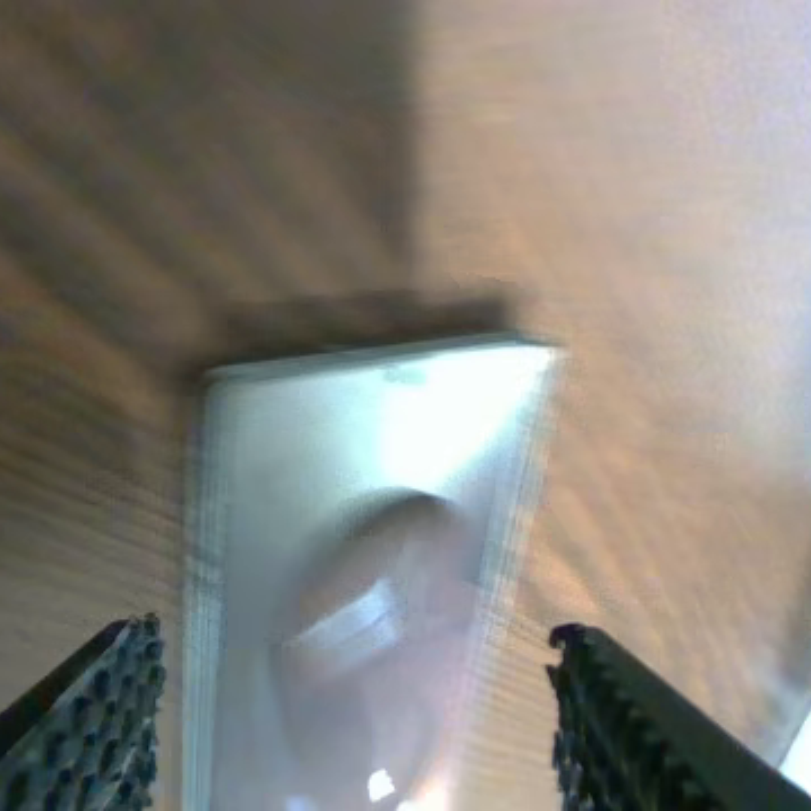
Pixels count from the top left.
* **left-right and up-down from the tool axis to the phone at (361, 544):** Left: 3 millimeters and down: 21 millimeters.
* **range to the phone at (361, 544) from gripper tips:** 58 millimeters.
